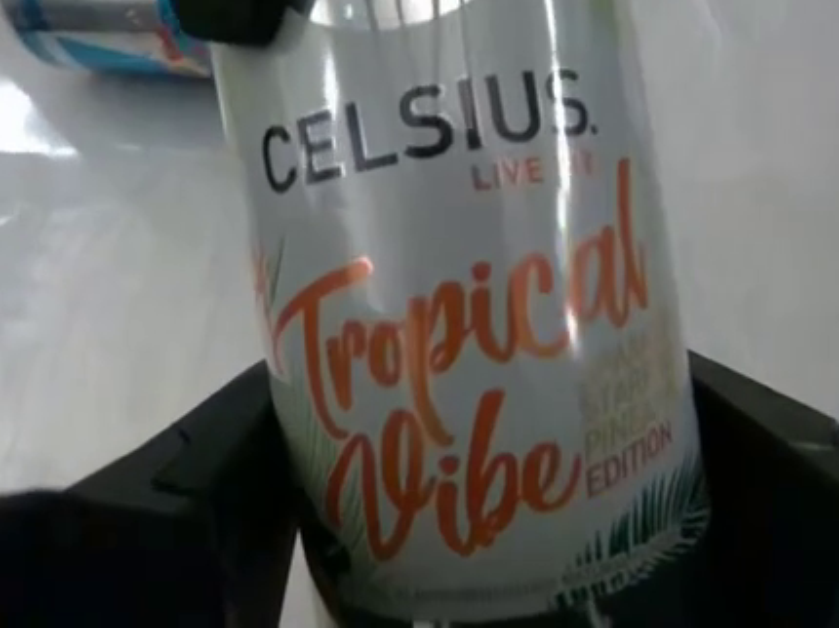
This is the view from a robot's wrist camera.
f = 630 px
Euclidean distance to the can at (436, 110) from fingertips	5.9 cm
